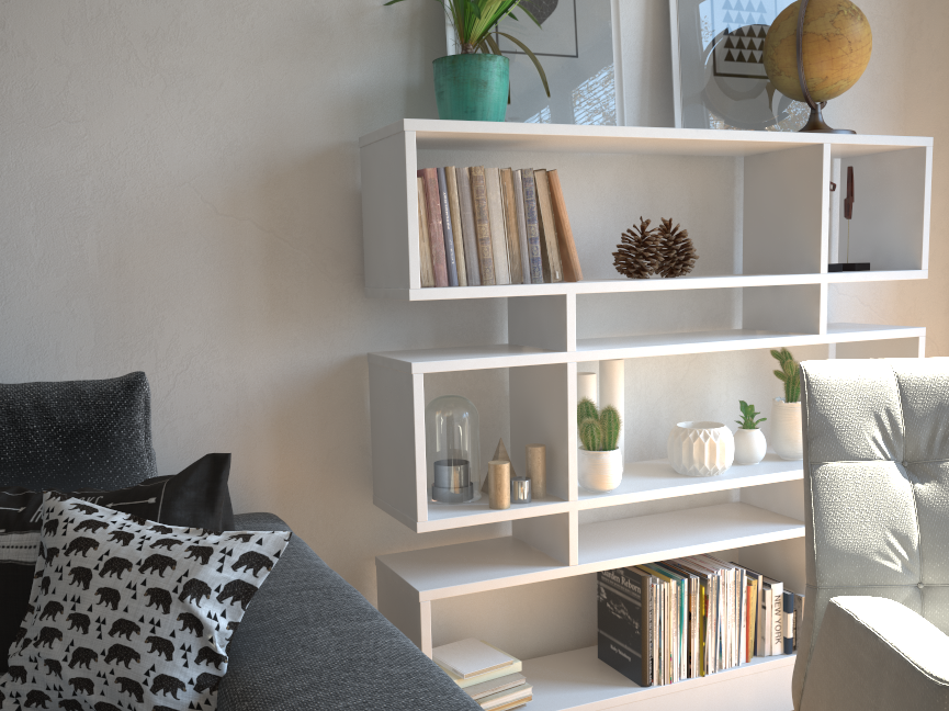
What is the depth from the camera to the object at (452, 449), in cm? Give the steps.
Edges: (451, 395), (453, 503)
Physical size across the view ≈ 20.2 cm
Size in pixels = √((453 − 451)² + (503 − 395)²) = 108 px
Focal length ≈ 970 px
Distance from the camera = focal length × physical size ÷ size in pixels = 970 × 20.2 ÷ 108 = 181.4 cm
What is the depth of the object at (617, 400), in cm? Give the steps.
Edges: (620, 359), (620, 467)
Physical size across the view ≈ 22.4 cm
Size in pixels = 467 − 359 = 108 px
Distance from the camera = focal length × physical size ÷ size in pixels = 970 × 22.4 ÷ 108 = 201.2 cm
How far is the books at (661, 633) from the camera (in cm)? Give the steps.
Edges: (655, 565), (671, 681)
Physical size across the view ≈ 24.1 cm
Size in pixels = √((671 − 655)² + (681 − 565)²) = 117 px
Distance from the camera = focal length × physical size ÷ size in pixels = 970 × 24.1 ÷ 117 = 199.8 cm
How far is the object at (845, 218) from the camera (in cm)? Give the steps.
Edges: (849, 165), (849, 272)
Physical size across the view ≈ 23.7 cm
Size in pixels = 272 − 165 = 107 px
Distance from the camera = focal length × physical size ÷ size in pixels = 970 × 23.7 ÷ 107 = 214.9 cm
